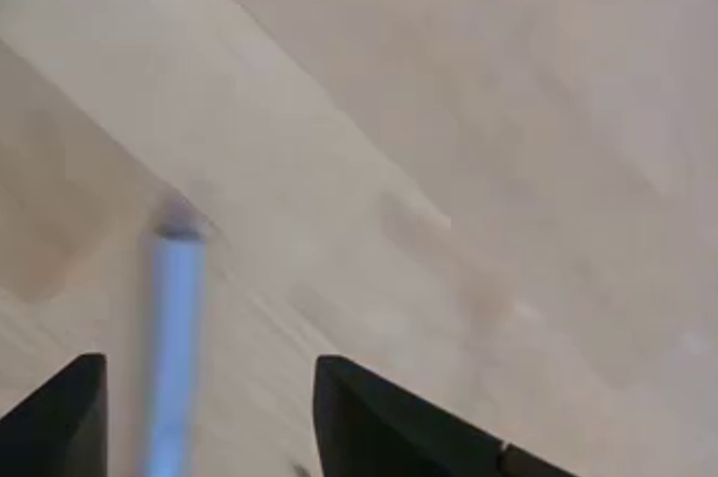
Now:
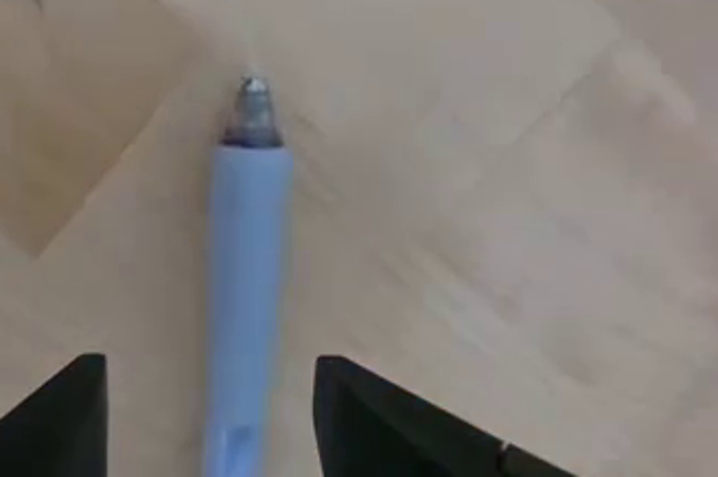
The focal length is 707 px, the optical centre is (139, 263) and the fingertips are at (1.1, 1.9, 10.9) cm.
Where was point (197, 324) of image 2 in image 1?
[142, 355]
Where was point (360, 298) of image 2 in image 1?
[249, 338]
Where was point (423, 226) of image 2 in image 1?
[288, 291]
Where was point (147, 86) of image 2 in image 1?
[115, 201]
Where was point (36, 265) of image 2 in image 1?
[35, 315]
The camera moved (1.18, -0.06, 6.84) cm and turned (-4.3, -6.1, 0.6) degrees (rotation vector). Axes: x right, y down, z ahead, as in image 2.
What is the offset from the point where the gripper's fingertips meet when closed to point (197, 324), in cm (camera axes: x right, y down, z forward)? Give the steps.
In image 1: (142, 355)
Lens distortion: small
Without the rotation = (142, 355) rotated by (4.3, 6.1, -0.6) degrees = (218, 301)
Disparity in y = 301 − 324 = -23 px
Pixels from centre = 301 − 263 = 38 px
Depth = (focal length × move down − pixels from centre × move ahead) / disparity = (707 × (-0.06) − 38 × 6.84) / (-23) = (-42.42 − 259.92) / (-23) = -302.34 / (-23) = 13.1 cm
Right of the camera = (x − centre x) × depth / focal length = (197 − 139) × 13.1 / 707 = 1.1 cm
Down from the camera = (y − centre y) × depth / focal length = (324 − 263) × 13.1 / 707 = 1.1 cm
From the fingertips = (right, down, depth) − fingertips = (1.1, 1.1, 13.1) − (1.1, 1.9, 10.9) = (0.0, -0.8, 2.2) cm
Is that point where the fingertips would close? no
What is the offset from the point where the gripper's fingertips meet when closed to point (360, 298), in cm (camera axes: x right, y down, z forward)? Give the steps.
In image 1: (249, 338)
Lens distortion: small
Without the rotation = (249, 338) rotated by (4.3, 6.1, -0.6) degrees = (327, 284)
Disparity in x = 327 − 360 = -33 px
Pixels from centre = 327 − 139 = 188 px
Depth = (focal length × move right − pixels from centre × move ahead) / disparity = (707 × 1.18 − 188 × 6.84) / (-33) = (834.26 − 1285.92) / (-33) = -451.66 / (-33) = 13.7 cm
Right of the camera = (x − centre x) × depth / focal length = (360 − 139) × 13.7 / 707 = 4.3 cm
Down from the camera = (y − centre y) × depth / focal length = (298 − 263) × 13.7 / 707 = 0.7 cm
From the fingertips = (right, down, depth) − fingertips = (4.3, 0.7, 13.7) − (1.1, 1.9, 10.9) = (3.2, -1.2, 2.8) cm
Is that point where the fingertips would close? no
